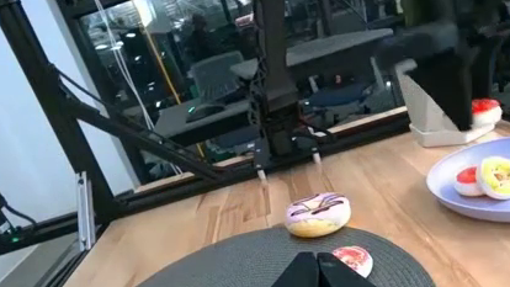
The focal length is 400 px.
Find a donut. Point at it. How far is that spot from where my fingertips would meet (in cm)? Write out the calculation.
Where the fingertips would meet: at (320, 268), depth ≈ 10.9 cm
Donut: at (319, 212), depth ≈ 47.3 cm
Forward = object depth − fingertip depth = 47.3 − 10.9 = 36.4 cm
Right of the fingertips ≈ 3.4 cm
Down from the fingertips ≈ -0.4 cm
Distance = √(forward² + right² + down²) = √(36.4² + 3.4² + (-0.4)²) = 36.6 cm
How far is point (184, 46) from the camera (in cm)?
343.0
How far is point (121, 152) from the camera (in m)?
3.295
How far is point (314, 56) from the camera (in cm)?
118.0
